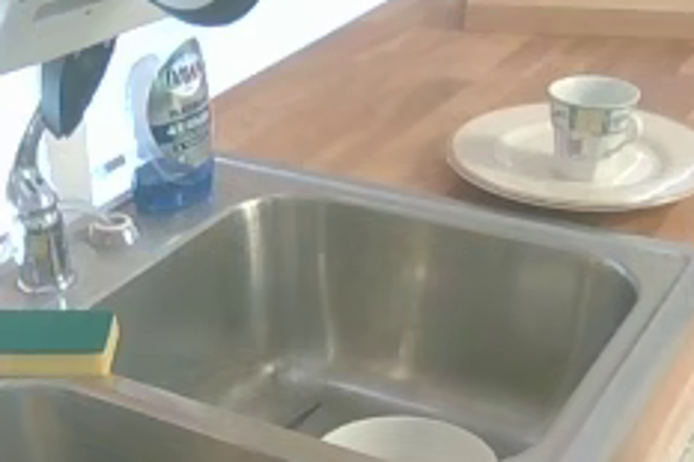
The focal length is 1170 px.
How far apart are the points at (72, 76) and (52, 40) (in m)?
0.06
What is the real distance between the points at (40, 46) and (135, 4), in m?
0.08
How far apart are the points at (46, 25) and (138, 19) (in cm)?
9.0
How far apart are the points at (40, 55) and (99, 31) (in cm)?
5.1
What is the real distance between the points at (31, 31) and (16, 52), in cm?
1.7
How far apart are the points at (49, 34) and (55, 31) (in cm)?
0.5
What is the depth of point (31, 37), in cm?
76.1
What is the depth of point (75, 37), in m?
0.79
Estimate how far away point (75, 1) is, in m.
0.77
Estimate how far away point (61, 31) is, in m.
0.78
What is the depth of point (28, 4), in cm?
73.4
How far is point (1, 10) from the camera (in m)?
0.72
